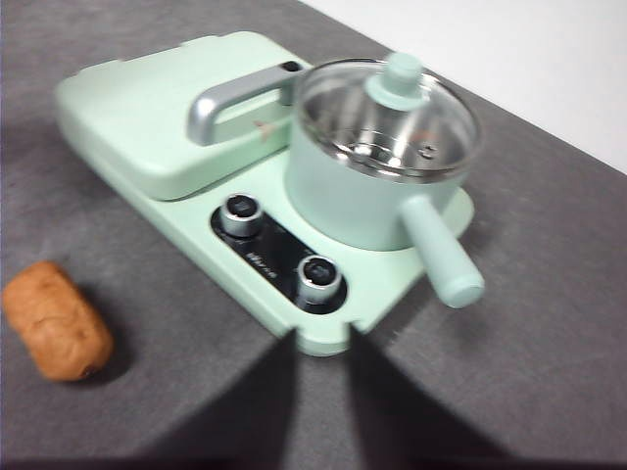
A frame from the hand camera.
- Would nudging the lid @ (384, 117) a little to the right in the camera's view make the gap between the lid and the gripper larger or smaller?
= larger
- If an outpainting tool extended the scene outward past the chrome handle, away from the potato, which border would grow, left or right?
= right
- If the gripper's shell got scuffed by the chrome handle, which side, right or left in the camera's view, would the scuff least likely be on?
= right
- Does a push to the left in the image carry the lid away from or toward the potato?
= toward
